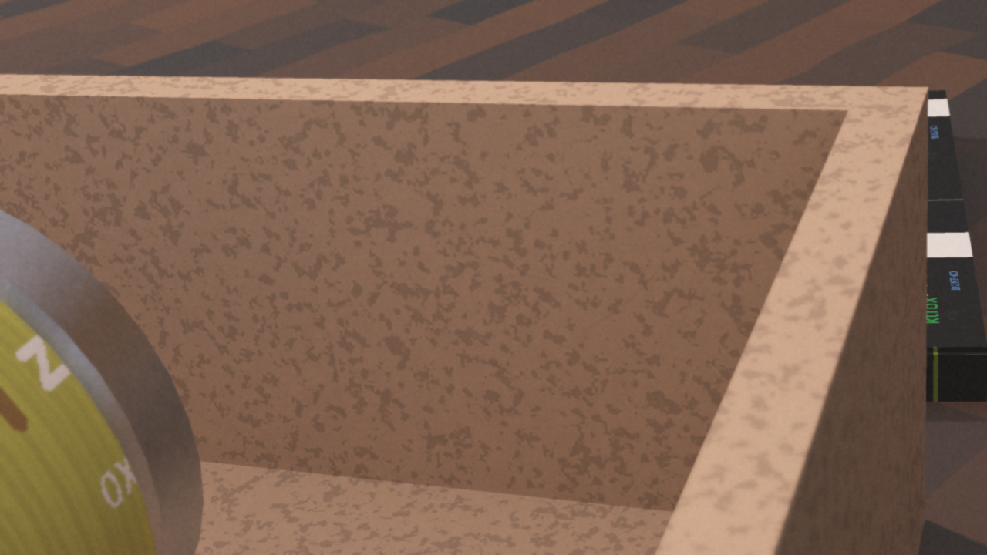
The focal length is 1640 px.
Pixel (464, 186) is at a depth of 0.259 meters.
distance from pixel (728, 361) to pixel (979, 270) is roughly 0.113 meters
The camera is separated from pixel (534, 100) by 0.250 meters.
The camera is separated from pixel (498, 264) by 0.264 meters.
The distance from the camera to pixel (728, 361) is 0.257 meters.
